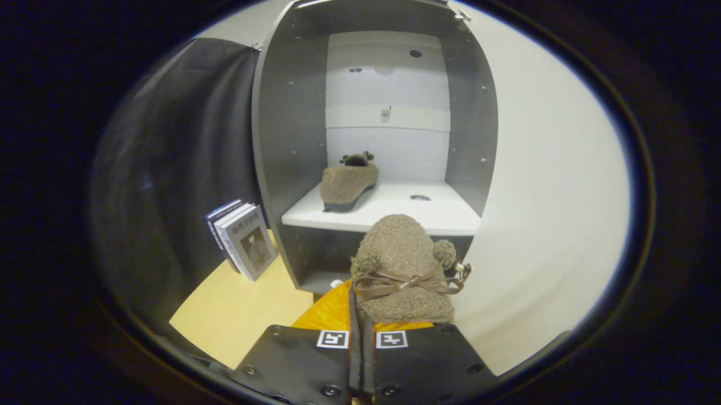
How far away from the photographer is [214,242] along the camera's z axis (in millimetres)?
596

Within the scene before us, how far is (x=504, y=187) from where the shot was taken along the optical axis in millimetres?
184

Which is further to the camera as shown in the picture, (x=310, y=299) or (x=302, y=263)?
(x=310, y=299)

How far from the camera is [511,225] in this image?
16.9 centimetres

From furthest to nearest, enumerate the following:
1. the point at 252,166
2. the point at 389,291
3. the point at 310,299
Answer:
1. the point at 252,166
2. the point at 310,299
3. the point at 389,291

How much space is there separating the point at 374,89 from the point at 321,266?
0.557 meters

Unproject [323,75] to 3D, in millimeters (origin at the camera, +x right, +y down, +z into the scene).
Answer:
(-116, -430, 368)

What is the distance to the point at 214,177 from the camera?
0.623 metres

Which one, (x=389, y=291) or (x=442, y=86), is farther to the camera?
(x=442, y=86)

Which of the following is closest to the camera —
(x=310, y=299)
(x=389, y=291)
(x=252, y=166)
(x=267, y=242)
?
(x=389, y=291)

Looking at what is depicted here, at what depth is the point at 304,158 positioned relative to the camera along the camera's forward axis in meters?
0.369

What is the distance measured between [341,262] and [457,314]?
0.311 metres

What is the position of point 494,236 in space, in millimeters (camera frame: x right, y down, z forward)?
(176, 42, 204)

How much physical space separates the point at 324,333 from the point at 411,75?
23.20 inches

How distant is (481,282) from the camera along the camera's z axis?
213 millimetres

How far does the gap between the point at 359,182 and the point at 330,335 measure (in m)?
0.272

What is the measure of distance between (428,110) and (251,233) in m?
0.656

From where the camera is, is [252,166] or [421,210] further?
[252,166]

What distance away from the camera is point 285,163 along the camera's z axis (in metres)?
0.296

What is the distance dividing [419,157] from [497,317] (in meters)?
0.459

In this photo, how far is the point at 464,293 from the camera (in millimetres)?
257

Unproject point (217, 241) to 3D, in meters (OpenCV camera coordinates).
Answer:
(-0.478, 0.118, 0.448)

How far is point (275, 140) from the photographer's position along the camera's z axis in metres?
0.255
